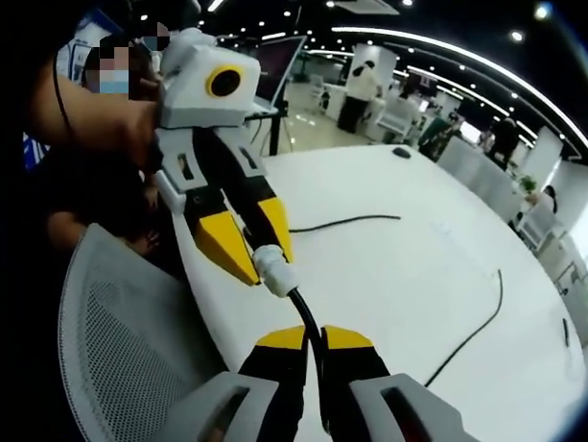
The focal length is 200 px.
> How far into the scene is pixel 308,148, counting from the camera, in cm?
254.3 cm
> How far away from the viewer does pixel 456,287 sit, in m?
0.320 m
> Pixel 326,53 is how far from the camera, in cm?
425.6 cm
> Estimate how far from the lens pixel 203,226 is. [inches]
4.3 in
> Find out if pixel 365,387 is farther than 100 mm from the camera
No
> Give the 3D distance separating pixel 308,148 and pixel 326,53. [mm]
4239 mm
